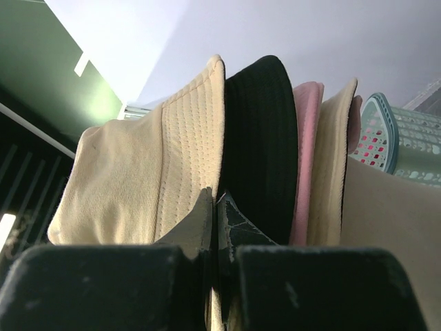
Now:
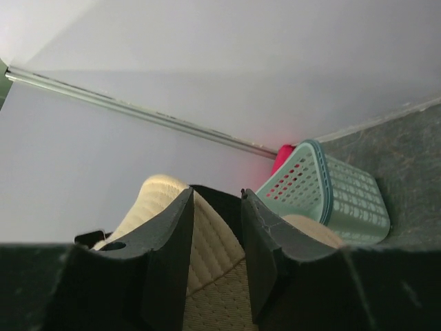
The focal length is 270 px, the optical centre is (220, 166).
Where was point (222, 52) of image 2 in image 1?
[274, 38]
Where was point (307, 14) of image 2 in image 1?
out of view
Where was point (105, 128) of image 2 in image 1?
hidden
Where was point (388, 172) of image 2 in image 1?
out of view
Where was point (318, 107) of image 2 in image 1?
[382, 72]
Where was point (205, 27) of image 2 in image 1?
[254, 18]
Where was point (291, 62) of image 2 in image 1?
[337, 27]
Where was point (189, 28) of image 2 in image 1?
[243, 24]
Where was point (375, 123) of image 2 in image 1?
out of view
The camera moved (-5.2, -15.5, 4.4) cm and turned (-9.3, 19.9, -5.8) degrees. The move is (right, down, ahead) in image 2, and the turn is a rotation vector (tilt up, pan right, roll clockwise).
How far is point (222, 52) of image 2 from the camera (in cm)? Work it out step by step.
Same point in image 1: (274, 38)
Lens distortion: small
Without the rotation = (274, 38) rotated by (9.3, -19.9, 5.8) degrees = (196, -16)
Shift in y = -16 - 52 = -68 px
Pixels from centre = -16 - 166 = -182 px
Depth = (focal length · move down - pixels from centre · move ahead) / shift = (270 · (-15.5) - (-182) · 4.4) / (-68) = (-4185 - (-800.8)) / (-68) = -3384.2 / (-68) = 49.8 cm
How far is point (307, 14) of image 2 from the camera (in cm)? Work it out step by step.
Same point in image 1: out of view, so can't triangulate
Depth ≈ 37.3 cm
